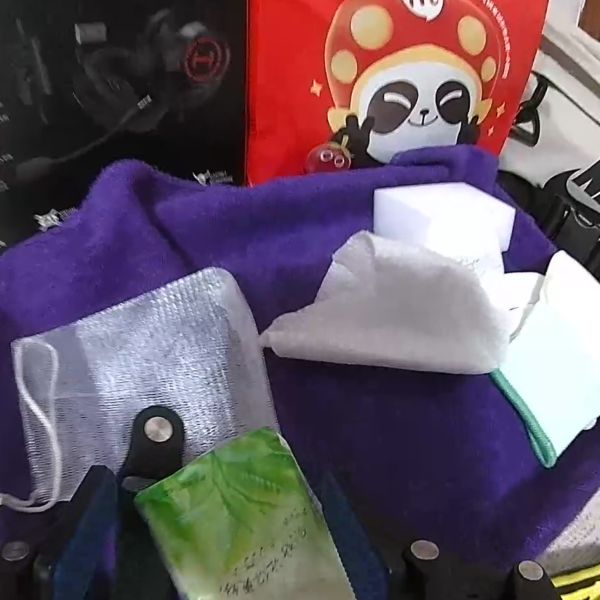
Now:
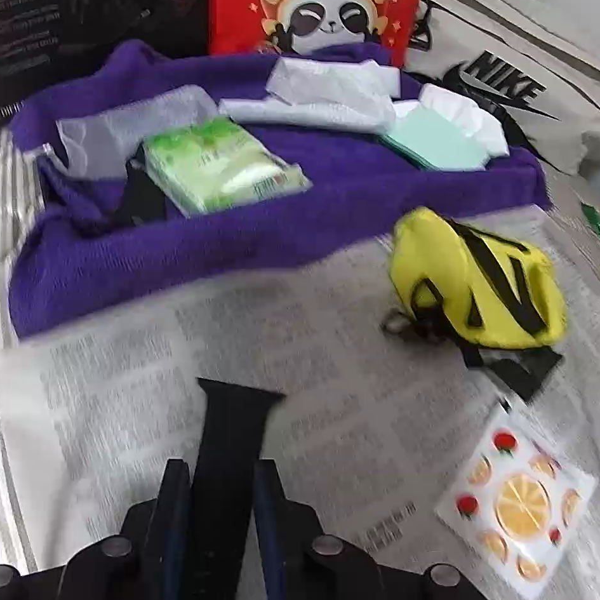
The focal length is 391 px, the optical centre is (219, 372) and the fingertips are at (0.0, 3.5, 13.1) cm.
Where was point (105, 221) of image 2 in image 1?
out of view
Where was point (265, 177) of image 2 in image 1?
out of view
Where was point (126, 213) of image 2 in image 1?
out of view
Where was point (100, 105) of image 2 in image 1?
[76, 308]
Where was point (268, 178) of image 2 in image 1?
out of view
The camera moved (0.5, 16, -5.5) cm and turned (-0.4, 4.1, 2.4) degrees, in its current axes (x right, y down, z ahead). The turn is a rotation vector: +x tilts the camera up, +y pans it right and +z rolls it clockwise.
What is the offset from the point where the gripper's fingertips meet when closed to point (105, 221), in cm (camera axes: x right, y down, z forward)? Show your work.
Match in image 1: out of view, so can't triangulate
Depth by eye ≈ 15.5 cm
Right of the camera ≈ -4.9 cm
Down from the camera ≈ -6.5 cm
Offset = (right, down, depth) - fingertips = (-4.9, -6.5, 15.5) - (0.0, 3.5, 13.1) = (-4.9, -10.0, 2.4) cm
Would closing now pinch that exact spot? no
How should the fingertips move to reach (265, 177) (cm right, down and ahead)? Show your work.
Match in image 1: out of view, so can't triangulate
Depth by eye ≈ 15.4 cm
Right of the camera ≈ 2.0 cm
Down from the camera ≈ -8.5 cm
Offset = (right, down, depth) - fingertips = (2.0, -8.5, 15.4) - (0.0, 3.5, 13.1) = (2.0, -12.0, 2.3) cm
Would closing now pinch that exact spot? no
